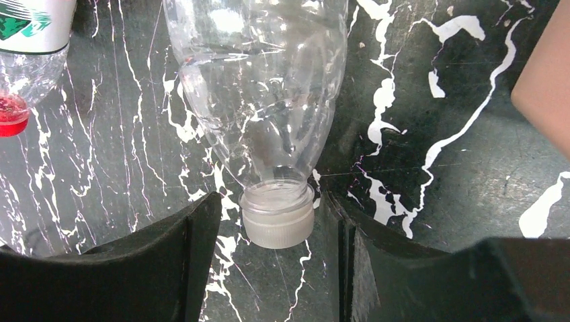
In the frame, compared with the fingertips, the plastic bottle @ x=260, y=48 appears higher.
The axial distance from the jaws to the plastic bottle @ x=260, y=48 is 0.5 in.
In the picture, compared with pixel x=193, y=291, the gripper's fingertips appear higher.
